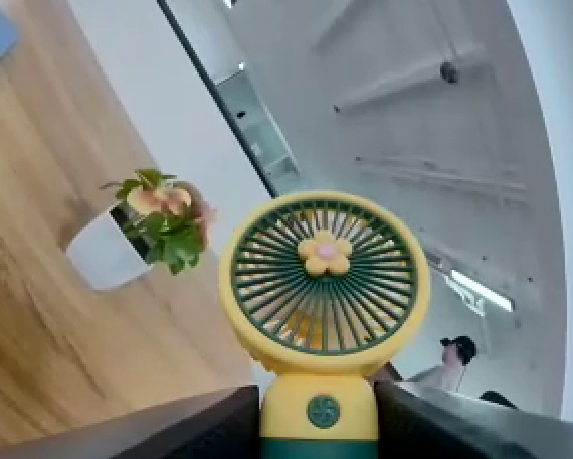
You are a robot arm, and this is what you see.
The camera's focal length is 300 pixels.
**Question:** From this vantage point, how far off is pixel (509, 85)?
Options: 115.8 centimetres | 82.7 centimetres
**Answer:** 115.8 centimetres

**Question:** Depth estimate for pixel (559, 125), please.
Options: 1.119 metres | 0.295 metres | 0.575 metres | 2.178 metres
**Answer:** 1.119 metres

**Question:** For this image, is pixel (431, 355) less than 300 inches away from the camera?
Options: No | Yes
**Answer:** Yes

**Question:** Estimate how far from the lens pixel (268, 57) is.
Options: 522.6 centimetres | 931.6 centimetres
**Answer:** 522.6 centimetres

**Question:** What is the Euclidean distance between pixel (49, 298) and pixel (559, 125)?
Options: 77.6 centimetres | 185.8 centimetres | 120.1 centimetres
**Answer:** 185.8 centimetres

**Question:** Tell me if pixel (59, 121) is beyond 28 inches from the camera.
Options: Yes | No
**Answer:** No

